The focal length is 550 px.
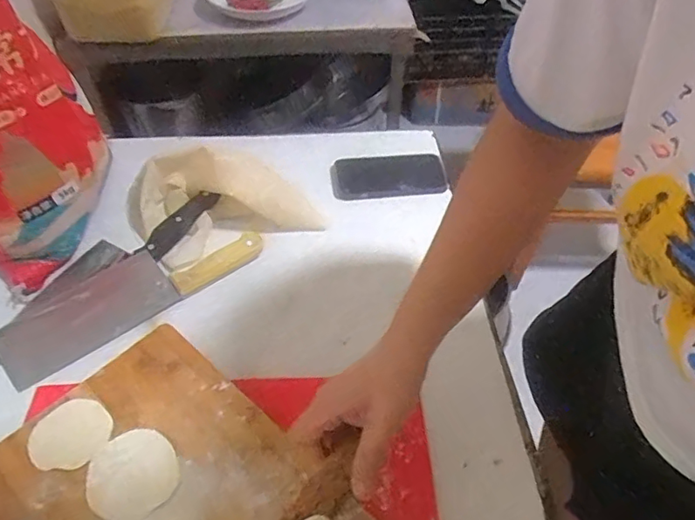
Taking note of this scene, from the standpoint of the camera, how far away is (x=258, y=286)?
0.634 m

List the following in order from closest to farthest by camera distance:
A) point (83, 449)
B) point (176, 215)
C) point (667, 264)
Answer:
point (667, 264) < point (83, 449) < point (176, 215)

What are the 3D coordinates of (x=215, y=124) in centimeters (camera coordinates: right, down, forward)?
(-29.7, -30.5, 122.5)

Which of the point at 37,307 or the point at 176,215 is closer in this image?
the point at 37,307

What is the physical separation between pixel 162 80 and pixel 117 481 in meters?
0.801

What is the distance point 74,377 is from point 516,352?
51.1 cm

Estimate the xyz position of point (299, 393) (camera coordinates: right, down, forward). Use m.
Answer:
(-0.045, 0.127, 0.517)

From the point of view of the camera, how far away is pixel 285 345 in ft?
1.924

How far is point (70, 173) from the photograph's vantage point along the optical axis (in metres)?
0.610

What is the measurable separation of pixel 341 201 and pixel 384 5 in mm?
504

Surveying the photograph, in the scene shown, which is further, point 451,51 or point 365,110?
point 451,51

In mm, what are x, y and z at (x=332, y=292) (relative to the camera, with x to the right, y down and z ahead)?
(-18, 38, 633)

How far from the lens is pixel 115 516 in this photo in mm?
436

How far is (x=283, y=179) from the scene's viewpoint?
0.716 metres

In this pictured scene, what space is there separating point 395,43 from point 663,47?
2.588ft

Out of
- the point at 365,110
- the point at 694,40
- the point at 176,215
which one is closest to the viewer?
the point at 694,40

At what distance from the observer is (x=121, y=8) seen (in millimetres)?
956

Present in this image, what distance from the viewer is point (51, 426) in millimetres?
482

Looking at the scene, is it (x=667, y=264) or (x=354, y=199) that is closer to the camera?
(x=667, y=264)

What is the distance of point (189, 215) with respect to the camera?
67.5 centimetres

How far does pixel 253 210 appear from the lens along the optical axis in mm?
690

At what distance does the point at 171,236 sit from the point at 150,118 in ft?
1.817

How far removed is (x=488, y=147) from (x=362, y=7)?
0.705 metres
